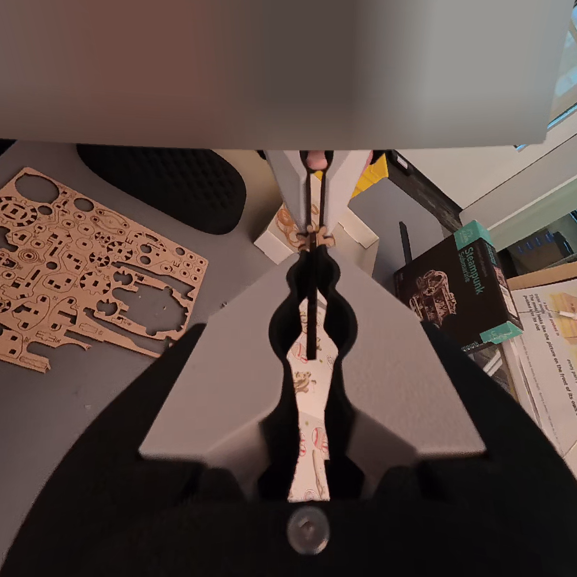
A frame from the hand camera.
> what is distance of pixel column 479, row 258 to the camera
49.1 cm.
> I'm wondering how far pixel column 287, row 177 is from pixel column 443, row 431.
13.1 cm.
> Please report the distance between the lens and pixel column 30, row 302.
29.0 cm.
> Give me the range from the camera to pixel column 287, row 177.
16.6 cm.
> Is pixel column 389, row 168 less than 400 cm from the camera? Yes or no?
Yes.
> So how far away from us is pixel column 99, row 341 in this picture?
30.7 cm.
